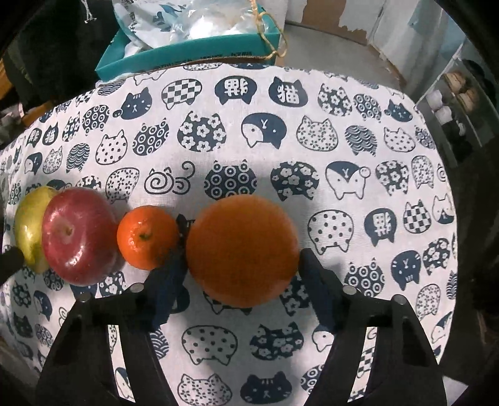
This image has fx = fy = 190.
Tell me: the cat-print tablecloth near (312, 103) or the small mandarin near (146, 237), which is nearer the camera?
The small mandarin is closest.
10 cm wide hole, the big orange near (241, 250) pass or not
yes
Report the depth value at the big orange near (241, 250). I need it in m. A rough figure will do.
I'd estimate 0.09 m.
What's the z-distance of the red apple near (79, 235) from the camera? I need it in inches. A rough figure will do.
Around 3 in.
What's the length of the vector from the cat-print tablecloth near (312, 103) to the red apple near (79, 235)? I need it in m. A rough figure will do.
I'd say 0.22 m.
